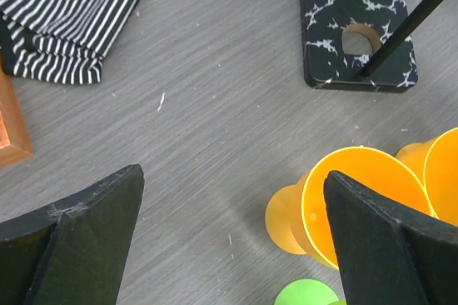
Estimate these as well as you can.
(1) Do you need to move left to be aligned with the orange wooden compartment tray at (1,142)? (yes/no)
Solution: yes
(2) What's the depth to the orange wooden compartment tray at (1,142), in cm? No need to be exact. Say it as you would aloud.
Solution: thirty-one centimetres
